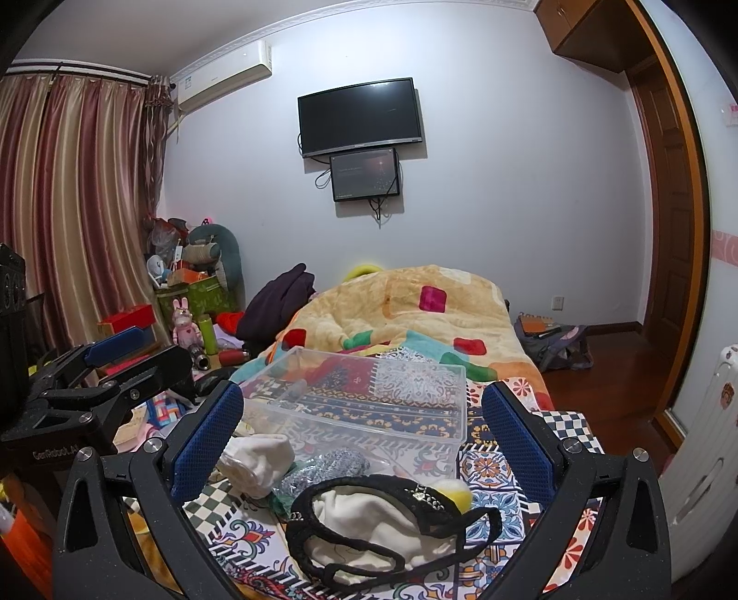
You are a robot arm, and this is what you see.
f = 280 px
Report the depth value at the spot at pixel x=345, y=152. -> approx. 150.6 cm
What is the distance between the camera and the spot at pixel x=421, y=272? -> approx. 96.0 cm
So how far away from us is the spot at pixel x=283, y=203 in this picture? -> approx. 173.4 cm
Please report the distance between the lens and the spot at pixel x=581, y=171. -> approx. 125.8 cm
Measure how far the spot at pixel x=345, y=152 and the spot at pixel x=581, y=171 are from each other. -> approx. 152.0 cm
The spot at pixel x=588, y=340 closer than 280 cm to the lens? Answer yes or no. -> yes
